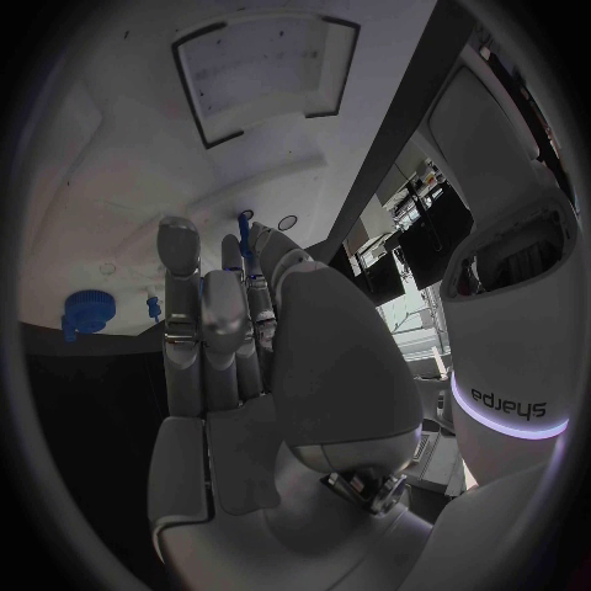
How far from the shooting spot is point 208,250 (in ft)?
0.486

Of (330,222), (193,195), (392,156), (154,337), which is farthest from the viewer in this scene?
(154,337)

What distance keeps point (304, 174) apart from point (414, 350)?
4187mm

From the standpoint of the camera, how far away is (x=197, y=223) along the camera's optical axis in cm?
11.0

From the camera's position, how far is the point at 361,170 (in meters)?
0.152

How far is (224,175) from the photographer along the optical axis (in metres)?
0.093

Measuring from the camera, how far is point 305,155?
10.7 cm

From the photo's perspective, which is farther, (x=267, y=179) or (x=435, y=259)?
(x=435, y=259)

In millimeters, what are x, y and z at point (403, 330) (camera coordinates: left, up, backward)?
(-2492, -648, -3176)

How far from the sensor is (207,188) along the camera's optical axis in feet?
0.313

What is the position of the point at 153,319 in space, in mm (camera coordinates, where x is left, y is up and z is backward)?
(228, -33, -217)

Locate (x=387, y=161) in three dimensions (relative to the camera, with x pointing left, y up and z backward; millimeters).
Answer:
(-113, 125, -152)

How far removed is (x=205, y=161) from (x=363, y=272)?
60.82 inches

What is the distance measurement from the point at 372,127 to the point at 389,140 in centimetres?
4.1

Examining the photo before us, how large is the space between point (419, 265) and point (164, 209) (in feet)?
4.252

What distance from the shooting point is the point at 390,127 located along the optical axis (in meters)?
0.105

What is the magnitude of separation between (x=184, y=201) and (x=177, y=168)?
24 millimetres

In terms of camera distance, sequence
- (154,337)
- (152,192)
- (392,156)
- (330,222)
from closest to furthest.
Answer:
(152,192) → (392,156) → (330,222) → (154,337)

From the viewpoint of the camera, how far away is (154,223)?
8.9 centimetres

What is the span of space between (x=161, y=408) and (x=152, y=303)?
0.650 m

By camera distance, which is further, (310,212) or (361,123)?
(310,212)

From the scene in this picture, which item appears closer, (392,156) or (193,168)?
(193,168)

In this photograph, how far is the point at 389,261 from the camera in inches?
55.56
